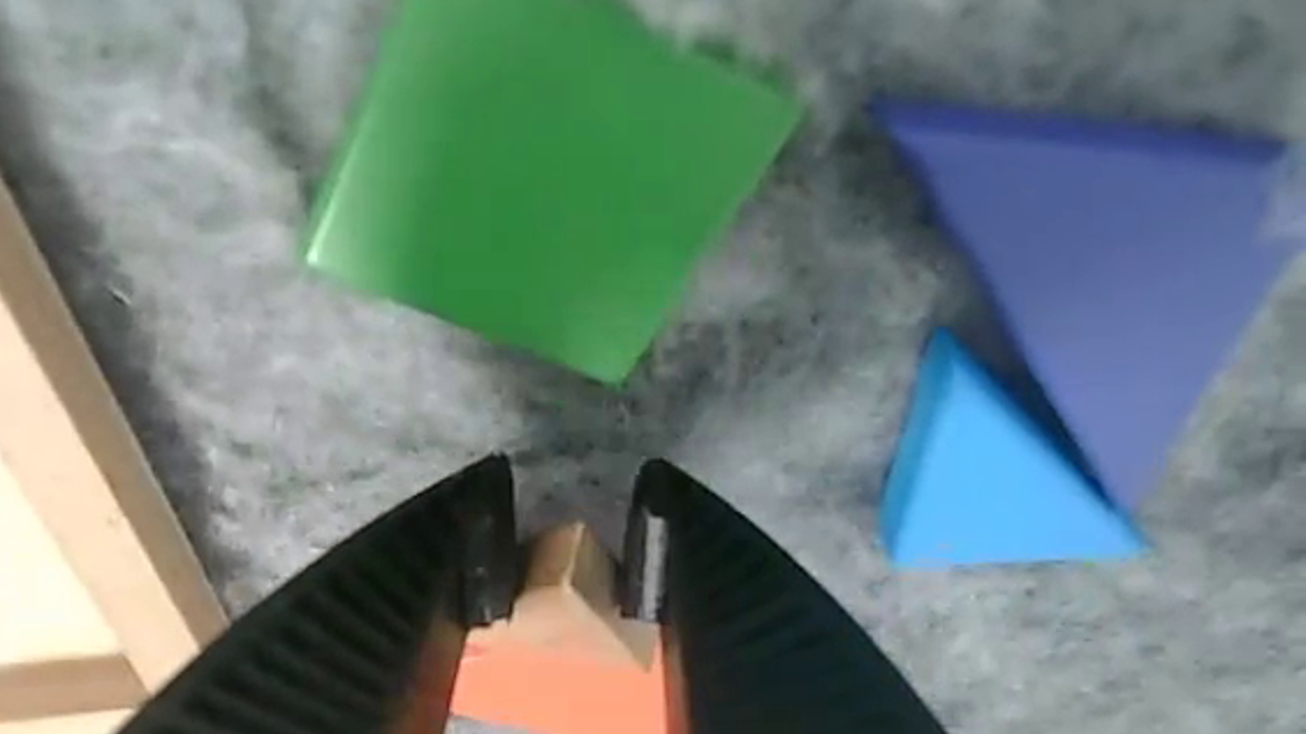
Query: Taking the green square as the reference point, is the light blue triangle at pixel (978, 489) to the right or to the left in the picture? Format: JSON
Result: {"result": "right"}
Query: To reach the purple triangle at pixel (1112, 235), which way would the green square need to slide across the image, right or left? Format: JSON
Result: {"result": "right"}
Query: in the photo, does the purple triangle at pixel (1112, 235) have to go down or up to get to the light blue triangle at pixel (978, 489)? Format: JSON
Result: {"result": "down"}
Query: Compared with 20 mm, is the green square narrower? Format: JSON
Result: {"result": false}
